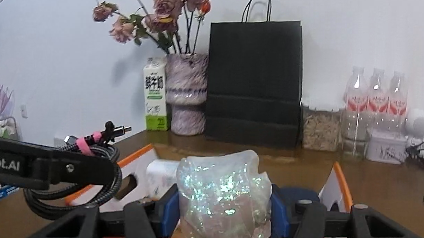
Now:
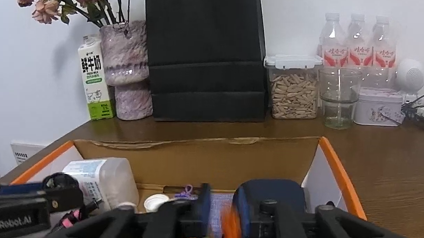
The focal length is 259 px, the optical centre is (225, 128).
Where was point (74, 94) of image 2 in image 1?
[130, 104]
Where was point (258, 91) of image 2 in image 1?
[293, 125]
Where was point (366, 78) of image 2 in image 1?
[380, 122]
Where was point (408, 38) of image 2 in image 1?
[420, 90]
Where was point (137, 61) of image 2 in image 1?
[197, 88]
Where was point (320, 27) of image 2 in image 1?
[347, 77]
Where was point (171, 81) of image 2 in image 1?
[224, 108]
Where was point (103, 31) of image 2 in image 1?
[169, 58]
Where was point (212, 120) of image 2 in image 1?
[253, 144]
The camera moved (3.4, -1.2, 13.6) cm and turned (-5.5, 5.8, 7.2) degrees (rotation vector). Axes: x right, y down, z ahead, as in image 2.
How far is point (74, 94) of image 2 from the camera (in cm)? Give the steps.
Match in image 1: (130, 104)
Lens distortion: too large to triangulate
Depth by eye ≈ 77.5 cm
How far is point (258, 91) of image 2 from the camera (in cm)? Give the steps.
Match in image 1: (293, 125)
Lens distortion: small
Without the rotation = (293, 125) rotated by (5.5, -5.8, -7.2) degrees = (264, 94)
Disparity in x = 264 − 258 = 6 px, too small to triangulate
Depth by eye ≈ 51.5 cm
